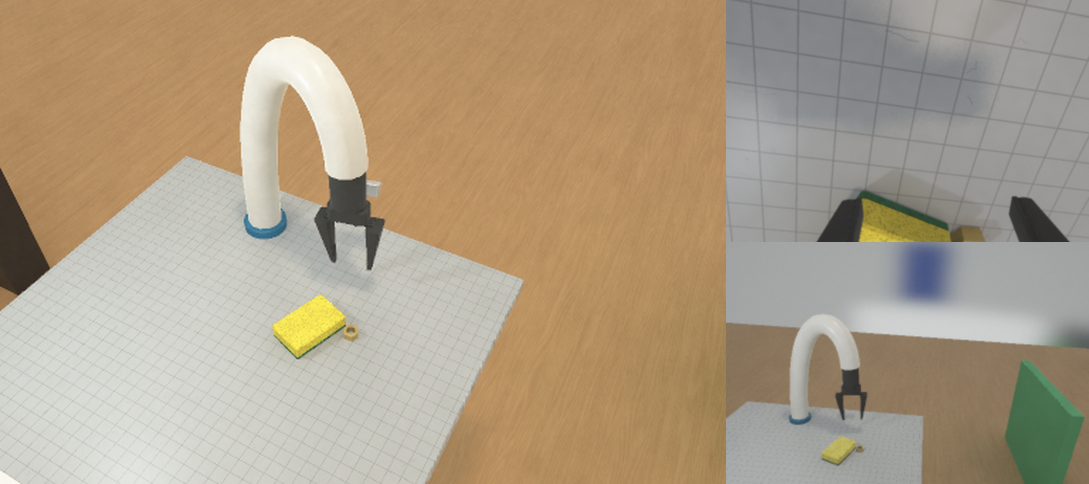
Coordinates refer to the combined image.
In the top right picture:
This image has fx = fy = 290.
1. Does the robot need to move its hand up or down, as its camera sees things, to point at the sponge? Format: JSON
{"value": "down"}
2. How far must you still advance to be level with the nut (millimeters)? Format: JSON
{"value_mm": 57}
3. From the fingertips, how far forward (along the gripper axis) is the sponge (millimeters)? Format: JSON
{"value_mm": 39}
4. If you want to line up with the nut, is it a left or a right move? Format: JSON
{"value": "right"}
